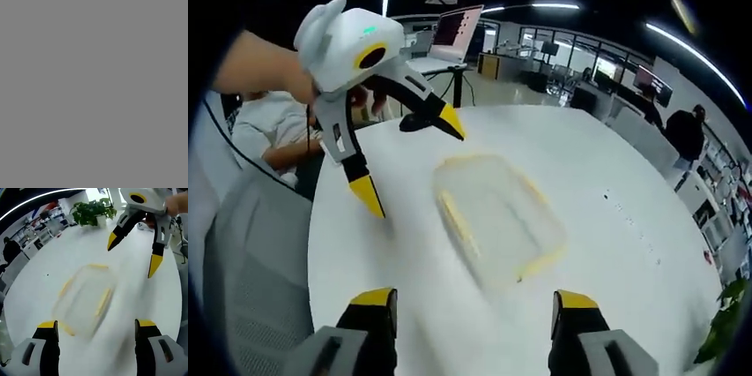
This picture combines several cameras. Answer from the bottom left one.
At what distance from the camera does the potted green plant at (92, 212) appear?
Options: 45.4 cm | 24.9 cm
45.4 cm
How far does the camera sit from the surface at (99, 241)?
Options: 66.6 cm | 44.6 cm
44.6 cm
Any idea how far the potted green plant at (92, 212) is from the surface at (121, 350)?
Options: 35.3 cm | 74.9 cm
74.9 cm
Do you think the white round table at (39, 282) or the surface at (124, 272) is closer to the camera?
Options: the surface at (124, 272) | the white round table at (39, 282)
the surface at (124, 272)
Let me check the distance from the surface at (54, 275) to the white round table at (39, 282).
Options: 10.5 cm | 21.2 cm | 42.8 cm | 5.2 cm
10.5 cm
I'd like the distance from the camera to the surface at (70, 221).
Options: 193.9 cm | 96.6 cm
96.6 cm
